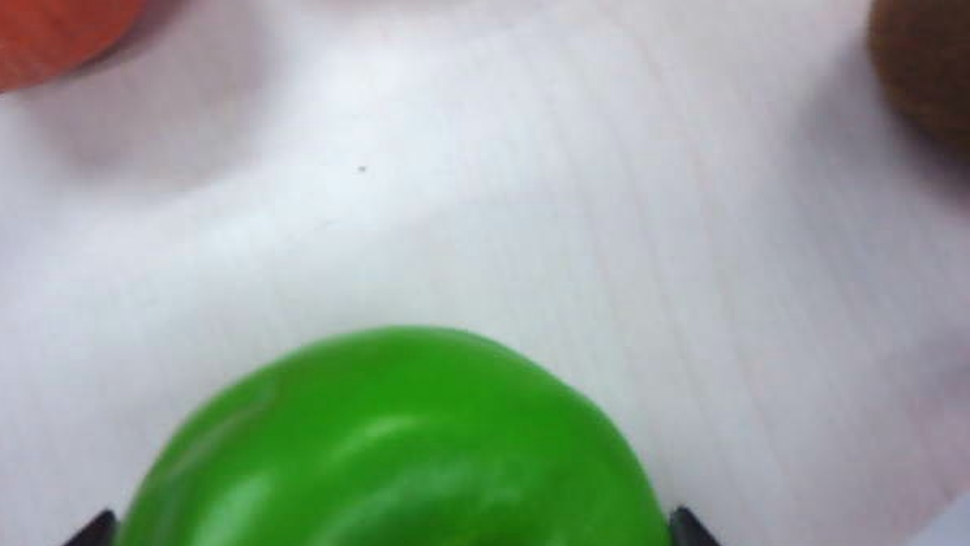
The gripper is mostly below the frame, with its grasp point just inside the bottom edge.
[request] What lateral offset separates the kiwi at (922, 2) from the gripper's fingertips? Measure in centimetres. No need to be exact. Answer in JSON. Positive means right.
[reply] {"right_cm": 8}
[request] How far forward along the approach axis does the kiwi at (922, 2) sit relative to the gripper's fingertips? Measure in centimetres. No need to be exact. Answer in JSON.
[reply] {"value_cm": 7}
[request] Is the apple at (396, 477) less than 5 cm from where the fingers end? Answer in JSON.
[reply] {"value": true}
